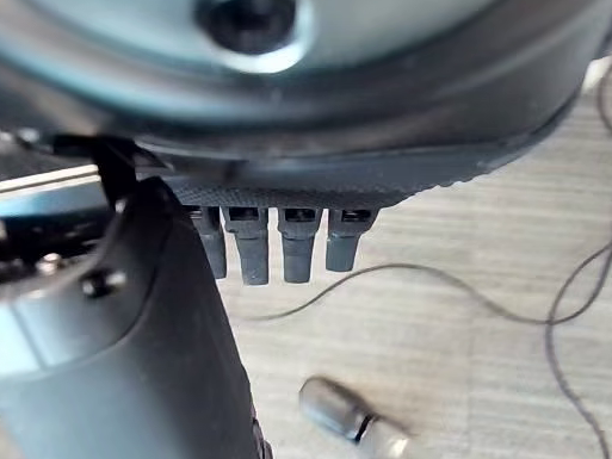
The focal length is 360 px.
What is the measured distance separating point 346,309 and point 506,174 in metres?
0.373

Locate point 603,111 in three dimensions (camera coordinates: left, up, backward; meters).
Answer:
(-0.534, 0.213, -0.678)

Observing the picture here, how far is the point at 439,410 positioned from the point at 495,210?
1.159 feet

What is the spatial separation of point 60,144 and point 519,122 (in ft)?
0.242

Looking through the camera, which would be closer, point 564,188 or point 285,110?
point 285,110

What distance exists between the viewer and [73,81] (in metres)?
0.048

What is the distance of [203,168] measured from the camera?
0.215ft

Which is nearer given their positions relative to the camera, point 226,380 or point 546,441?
point 226,380

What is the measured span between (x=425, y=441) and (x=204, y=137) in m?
0.681

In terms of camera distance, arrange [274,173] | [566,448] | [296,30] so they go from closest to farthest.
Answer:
[296,30] < [274,173] < [566,448]

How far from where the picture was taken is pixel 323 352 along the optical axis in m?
0.640

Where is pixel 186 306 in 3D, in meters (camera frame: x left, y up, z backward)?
(0.019, -0.012, -0.055)

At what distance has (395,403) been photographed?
61.0cm

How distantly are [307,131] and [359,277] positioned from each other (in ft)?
2.011

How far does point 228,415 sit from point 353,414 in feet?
1.972

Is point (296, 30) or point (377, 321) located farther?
point (377, 321)

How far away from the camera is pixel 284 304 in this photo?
2.180ft

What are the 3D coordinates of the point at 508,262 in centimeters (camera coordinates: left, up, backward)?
(-34.3, -5.7, -63.2)

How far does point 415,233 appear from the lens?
65.8 centimetres

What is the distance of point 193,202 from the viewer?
0.085m

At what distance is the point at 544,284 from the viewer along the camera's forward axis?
2.032ft

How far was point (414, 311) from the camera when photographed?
63.3 cm

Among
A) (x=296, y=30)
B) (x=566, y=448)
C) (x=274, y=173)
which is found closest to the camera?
(x=296, y=30)
